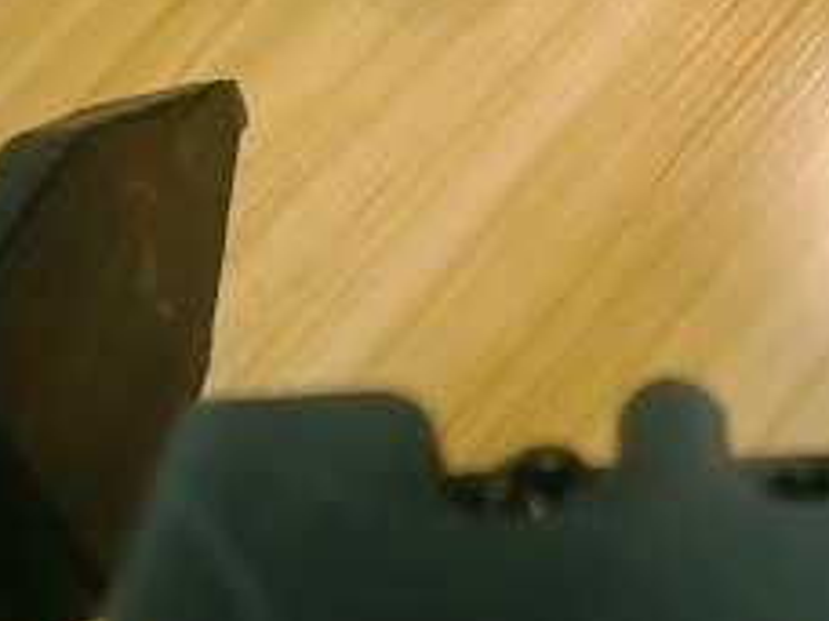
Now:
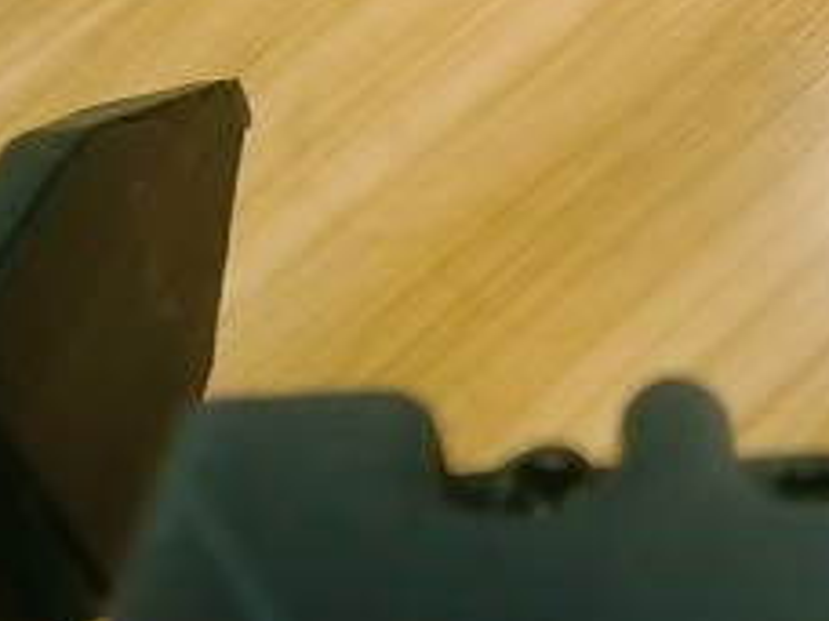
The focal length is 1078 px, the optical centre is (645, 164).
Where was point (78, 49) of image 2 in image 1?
out of view
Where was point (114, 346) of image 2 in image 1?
on the gripper
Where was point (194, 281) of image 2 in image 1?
on the gripper
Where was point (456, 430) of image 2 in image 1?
out of view
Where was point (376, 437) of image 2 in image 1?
on the gripper
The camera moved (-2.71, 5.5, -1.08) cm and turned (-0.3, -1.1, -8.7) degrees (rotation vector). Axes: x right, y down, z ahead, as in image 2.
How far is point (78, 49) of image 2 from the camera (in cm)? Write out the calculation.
In image 1: out of view, so can't triangulate
Estimated depth ≈ 30.3 cm
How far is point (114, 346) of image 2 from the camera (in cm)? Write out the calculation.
In image 1: it moves with the camera, so can't triangulate
Estimated depth ≈ 8.9 cm
